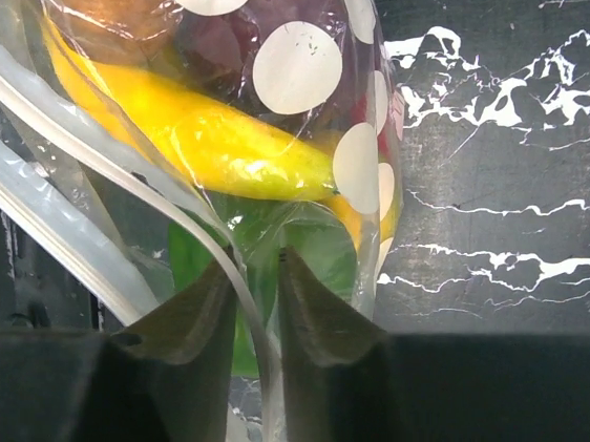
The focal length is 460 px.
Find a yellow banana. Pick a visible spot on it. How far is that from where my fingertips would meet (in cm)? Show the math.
Where the fingertips would meet: at (256, 253), depth ~ 14.9 cm
Yellow banana: at (234, 155), depth ~ 13.3 cm
Forward = object depth - fingertip depth = 13.3 - 14.9 = -1.6 cm
Right of the fingertips ~ -0.6 cm
Down from the fingertips ~ -3.0 cm
Straight-line distance = sqrt(forward**2 + right**2 + down**2) = sqrt((-1.6)**2 + (-0.6)**2 + (-3.0)**2) = 3.5 cm
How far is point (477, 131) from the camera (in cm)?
26.8
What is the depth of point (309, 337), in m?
0.075
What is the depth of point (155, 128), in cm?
13.0
